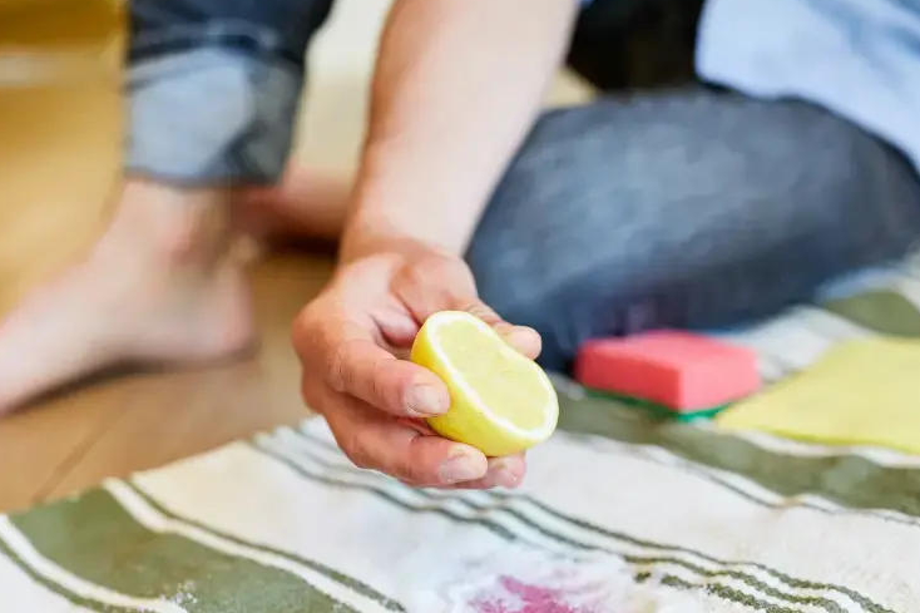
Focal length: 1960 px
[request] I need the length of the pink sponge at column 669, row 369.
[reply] 9.2 centimetres
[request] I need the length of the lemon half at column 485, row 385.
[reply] 6.5 centimetres
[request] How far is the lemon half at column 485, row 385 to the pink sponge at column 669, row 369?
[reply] 21.6 centimetres
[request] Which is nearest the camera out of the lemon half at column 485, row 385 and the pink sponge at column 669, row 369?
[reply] the lemon half
